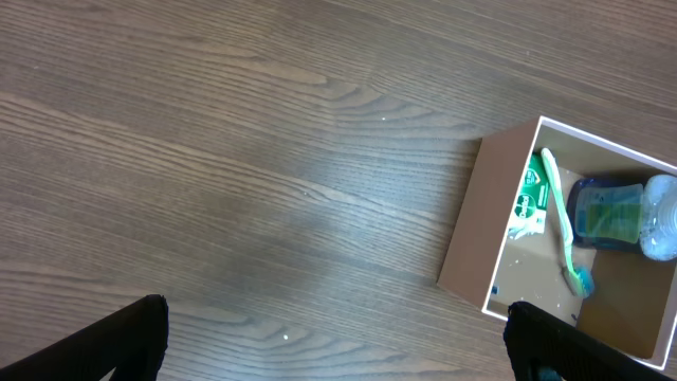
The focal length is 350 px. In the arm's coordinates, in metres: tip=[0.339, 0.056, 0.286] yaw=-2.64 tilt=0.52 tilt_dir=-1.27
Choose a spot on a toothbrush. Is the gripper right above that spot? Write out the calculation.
Toothbrush: pixel (577, 274)
Spot straight below the gripper: (307, 235)
Error right in the image: about 0.318 m
Error up in the image: about -0.042 m
Image right, in the arm's axes = (cos(yaw), sin(yaw)) = (cos(-2.64), sin(-2.64)) = (-0.877, -0.481)
Image up, in the arm's axes = (-sin(yaw), cos(yaw)) = (0.481, -0.877)
Move = error right * image right + error up * image up = 0.318 * (-0.877, -0.481) + (-0.042) * (0.481, -0.877) = (-0.299, -0.116) m
New position = tip + move = (0.339, 0.056) + (-0.299, -0.116) = (0.040, -0.060) m
Distance to move = sqrt((-0.299)^2 + (-0.116)^2) = 0.321 m
Lined up (within 0.02 m)? 0.321 >= 0.02, so no
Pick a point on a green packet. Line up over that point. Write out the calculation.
Green packet: pixel (527, 215)
Spot straight below the gripper: (307, 235)
Error right in the image: about 0.243 m
Error up in the image: about 0.027 m
Image right, in the arm's axes = (cos(yaw), sin(yaw)) = (cos(-2.64), sin(-2.64)) = (-0.877, -0.481)
Image up, in the arm's axes = (-sin(yaw), cos(yaw)) = (0.481, -0.877)
Move = error right * image right + error up * image up = 0.243 * (-0.877, -0.481) + 0.027 * (0.481, -0.877) = (-0.200, -0.141) m
New position = tip + move = (0.339, 0.056) + (-0.200, -0.141) = (0.139, -0.085) m
Distance to move = sqrt((-0.200)^2 + (-0.141)^2) = 0.245 m
Lined up before moving (within 0.02 m)? 0.245 >= 0.02, so no
